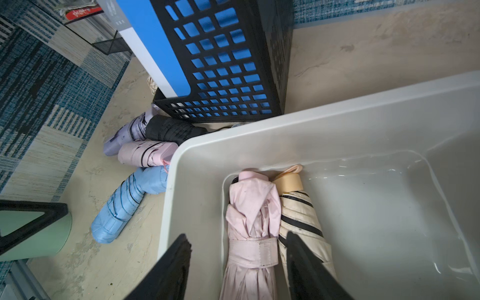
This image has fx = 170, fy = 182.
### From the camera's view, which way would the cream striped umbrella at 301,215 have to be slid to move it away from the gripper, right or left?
right

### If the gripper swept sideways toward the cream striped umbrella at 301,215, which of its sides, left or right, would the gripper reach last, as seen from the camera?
right

